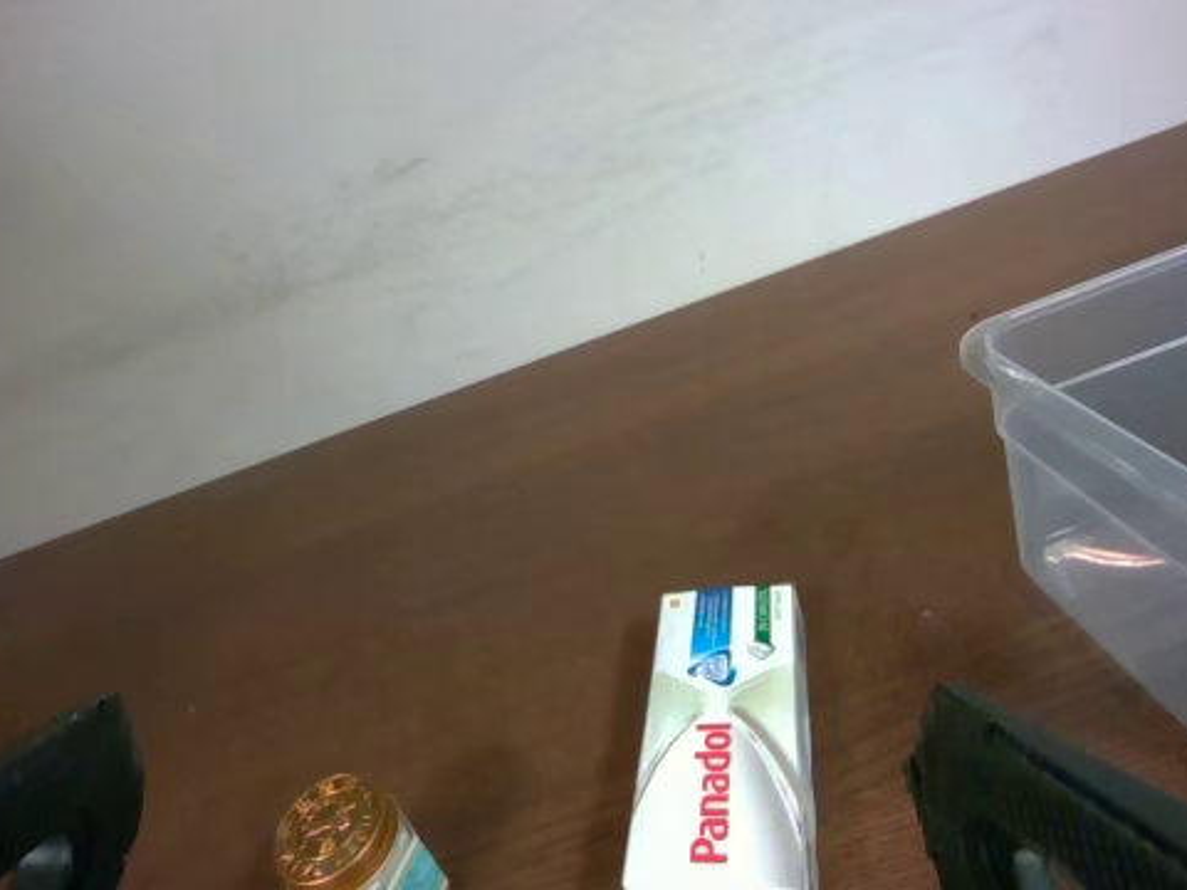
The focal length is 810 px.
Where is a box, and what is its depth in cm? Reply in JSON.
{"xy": [720, 814], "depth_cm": 23.3}
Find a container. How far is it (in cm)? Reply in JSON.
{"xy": [347, 844], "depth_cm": 22.9}
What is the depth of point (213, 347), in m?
0.604
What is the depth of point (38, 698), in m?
0.464
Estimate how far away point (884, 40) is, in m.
0.550
